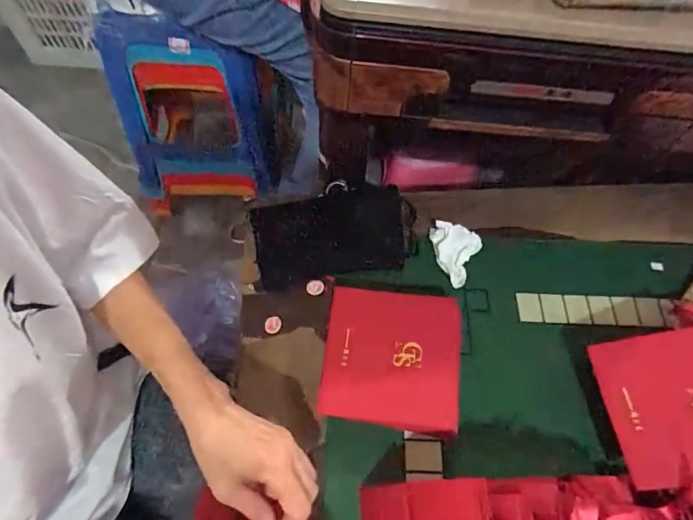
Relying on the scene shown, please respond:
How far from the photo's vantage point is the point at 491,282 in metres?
0.559

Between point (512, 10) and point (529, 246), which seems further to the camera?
point (529, 246)

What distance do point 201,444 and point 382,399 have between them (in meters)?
0.182

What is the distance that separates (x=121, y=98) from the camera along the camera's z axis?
35.36 inches

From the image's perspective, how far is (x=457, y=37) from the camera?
40.6 cm

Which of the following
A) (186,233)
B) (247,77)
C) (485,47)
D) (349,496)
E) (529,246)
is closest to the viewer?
(485,47)

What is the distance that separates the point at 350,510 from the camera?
480mm

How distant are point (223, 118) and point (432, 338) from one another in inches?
27.40

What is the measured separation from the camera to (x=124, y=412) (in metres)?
0.494

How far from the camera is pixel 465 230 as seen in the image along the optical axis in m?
0.559

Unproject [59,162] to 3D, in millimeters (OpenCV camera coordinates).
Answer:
(-222, -75, 337)

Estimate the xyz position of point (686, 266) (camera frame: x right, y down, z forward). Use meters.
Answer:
(0.450, 0.009, 0.577)

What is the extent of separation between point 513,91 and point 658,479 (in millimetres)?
403

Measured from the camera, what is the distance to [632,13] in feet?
1.322

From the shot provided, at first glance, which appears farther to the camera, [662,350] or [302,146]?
[302,146]

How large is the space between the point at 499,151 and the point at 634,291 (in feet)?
0.821

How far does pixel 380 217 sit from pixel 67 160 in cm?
36.3

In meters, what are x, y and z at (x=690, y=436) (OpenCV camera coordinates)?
(0.327, 0.168, 0.414)

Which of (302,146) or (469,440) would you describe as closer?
(469,440)

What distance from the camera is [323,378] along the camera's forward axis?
464 millimetres

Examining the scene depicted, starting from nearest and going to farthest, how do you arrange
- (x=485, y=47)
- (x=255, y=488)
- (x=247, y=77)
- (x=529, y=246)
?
(x=255, y=488), (x=485, y=47), (x=529, y=246), (x=247, y=77)

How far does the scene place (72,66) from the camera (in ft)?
4.708

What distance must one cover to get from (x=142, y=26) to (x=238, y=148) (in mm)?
303
